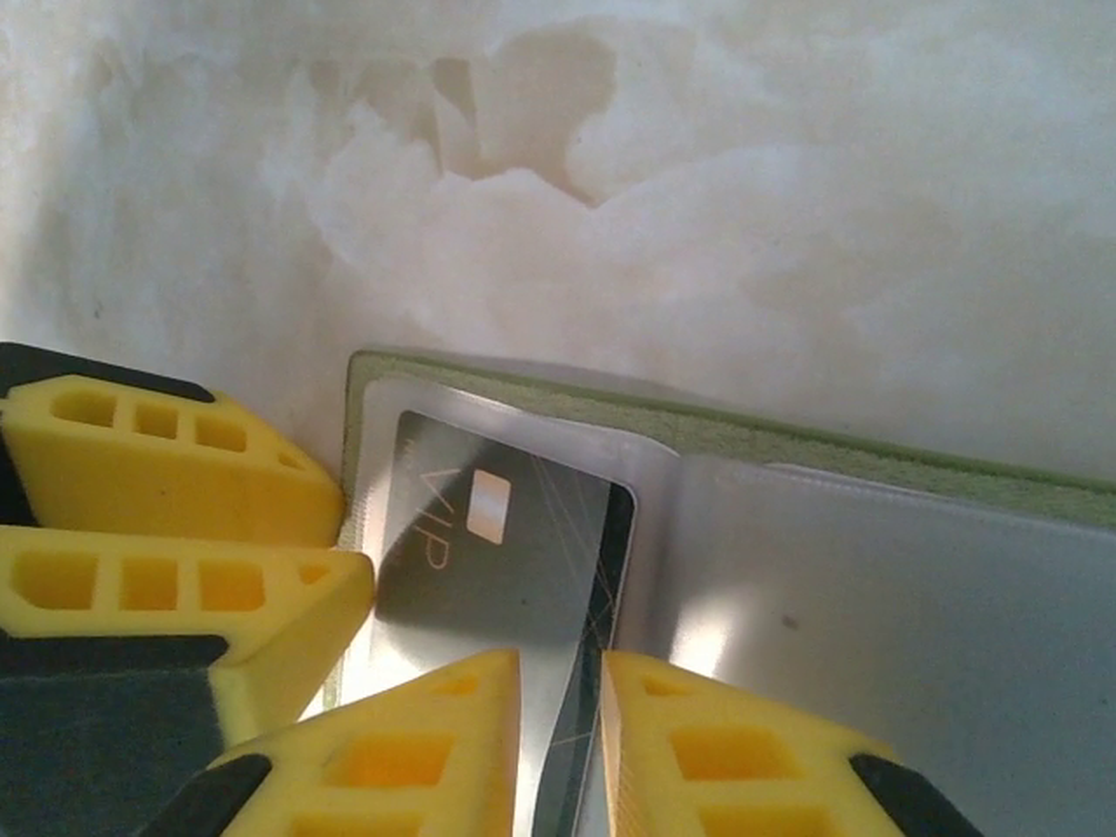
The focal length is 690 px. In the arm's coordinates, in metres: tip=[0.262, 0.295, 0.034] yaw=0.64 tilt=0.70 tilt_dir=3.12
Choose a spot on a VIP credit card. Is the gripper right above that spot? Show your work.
VIP credit card: pixel (499, 541)
Where the gripper would land: (626, 645)
Error right in the image ≈ -0.025 m
Error up in the image ≈ 0.014 m
Image right, in the arm's axes = (cos(yaw), sin(yaw)) = (cos(0.64), sin(0.64)) = (0.802, 0.597)
Image up, in the arm's axes = (-sin(yaw), cos(yaw)) = (-0.597, 0.802)
Move = error right * image right + error up * image up = -0.025 * (0.802, 0.597) + 0.014 * (-0.597, 0.802) = (-0.028, -0.004) m
New position = tip + move = (0.262, 0.295) + (-0.028, -0.004) = (0.234, 0.291) m
Distance to move = sqrt((-0.028)^2 + (-0.004)^2) = 0.028 m
Lined up (within 0.02 m)? 0.028 >= 0.02, so no
